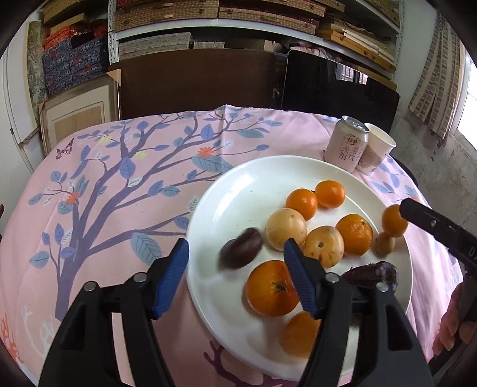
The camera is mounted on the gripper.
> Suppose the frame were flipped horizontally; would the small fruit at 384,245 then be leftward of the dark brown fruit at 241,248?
yes
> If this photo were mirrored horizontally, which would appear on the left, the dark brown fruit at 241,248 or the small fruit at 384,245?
the small fruit
